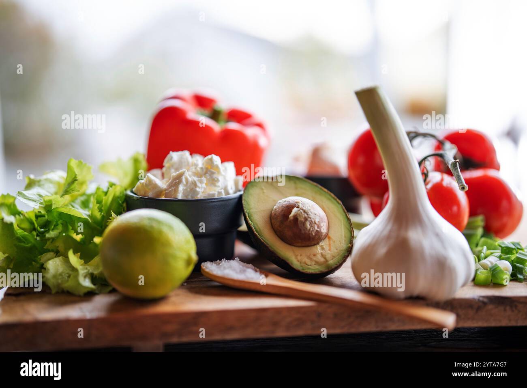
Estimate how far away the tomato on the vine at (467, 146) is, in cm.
37.1
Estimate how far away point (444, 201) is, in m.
0.31
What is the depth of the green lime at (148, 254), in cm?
23.7
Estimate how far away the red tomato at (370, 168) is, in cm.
39.1
